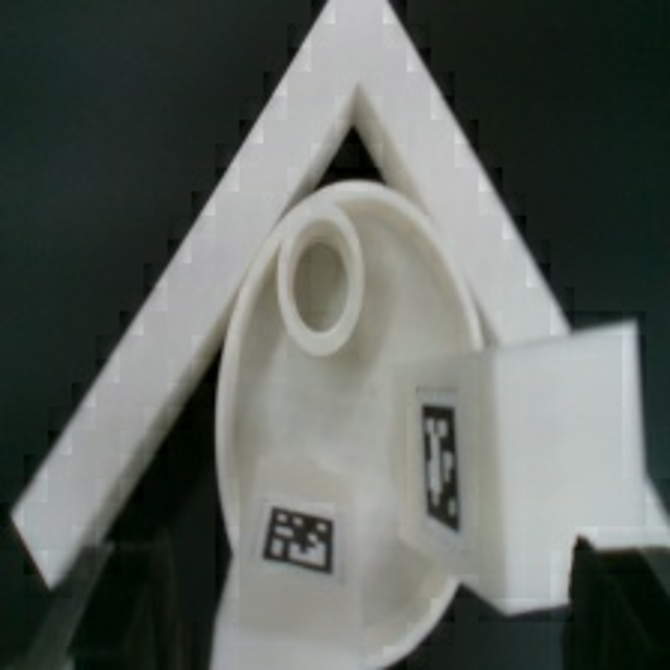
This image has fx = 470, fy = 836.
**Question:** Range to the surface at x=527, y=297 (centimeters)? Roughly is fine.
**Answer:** 18 cm.

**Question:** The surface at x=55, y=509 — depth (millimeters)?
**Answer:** 168 mm.

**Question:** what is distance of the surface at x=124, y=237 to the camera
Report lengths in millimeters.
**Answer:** 203 mm.

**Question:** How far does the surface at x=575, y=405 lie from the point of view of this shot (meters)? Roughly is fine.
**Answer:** 0.11 m.

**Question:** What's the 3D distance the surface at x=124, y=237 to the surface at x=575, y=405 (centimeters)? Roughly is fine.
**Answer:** 18 cm.

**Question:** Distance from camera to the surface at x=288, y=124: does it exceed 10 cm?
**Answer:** Yes.

